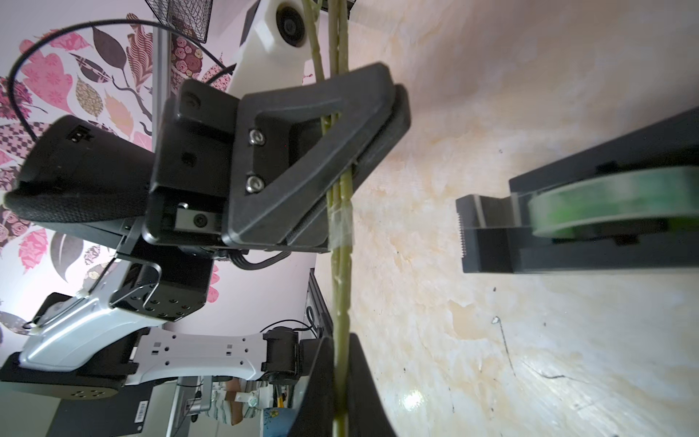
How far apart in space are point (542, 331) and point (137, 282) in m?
0.284

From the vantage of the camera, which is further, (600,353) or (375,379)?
(375,379)

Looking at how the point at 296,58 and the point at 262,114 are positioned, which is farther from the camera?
the point at 296,58

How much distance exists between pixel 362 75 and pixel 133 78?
75.5 cm

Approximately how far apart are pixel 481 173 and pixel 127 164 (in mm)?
257

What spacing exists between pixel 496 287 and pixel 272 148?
186 mm

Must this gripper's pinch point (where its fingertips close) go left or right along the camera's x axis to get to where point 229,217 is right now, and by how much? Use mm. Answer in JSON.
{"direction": "left", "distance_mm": 47}

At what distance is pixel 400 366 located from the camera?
293mm

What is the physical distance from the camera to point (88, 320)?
0.744 ft

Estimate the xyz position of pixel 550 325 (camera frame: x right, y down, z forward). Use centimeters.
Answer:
(12.9, 6.6, 14.9)

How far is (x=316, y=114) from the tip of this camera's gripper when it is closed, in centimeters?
8.7

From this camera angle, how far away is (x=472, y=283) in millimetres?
206

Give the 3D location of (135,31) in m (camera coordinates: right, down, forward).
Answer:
(-0.475, -0.386, 0.565)

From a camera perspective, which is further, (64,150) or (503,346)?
(503,346)

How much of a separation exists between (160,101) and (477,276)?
2.394 feet

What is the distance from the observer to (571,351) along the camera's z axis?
5.47 inches

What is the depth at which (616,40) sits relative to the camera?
0.436ft

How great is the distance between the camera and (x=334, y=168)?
0.280 feet

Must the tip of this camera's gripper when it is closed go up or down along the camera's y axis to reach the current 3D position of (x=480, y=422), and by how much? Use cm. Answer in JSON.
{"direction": "down", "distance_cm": 10.1}

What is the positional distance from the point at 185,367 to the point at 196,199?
37.6cm

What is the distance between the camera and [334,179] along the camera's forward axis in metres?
0.089

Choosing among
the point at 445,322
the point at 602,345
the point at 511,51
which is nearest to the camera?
the point at 602,345

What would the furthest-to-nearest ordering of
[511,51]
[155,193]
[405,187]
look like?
[405,187], [511,51], [155,193]

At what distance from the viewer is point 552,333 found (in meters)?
0.148

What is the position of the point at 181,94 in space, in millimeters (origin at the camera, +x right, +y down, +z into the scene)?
(-69, -47, 106)

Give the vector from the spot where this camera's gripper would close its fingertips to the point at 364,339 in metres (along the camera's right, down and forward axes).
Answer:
(0.037, 0.144, 0.300)

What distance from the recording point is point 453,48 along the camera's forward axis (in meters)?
0.255
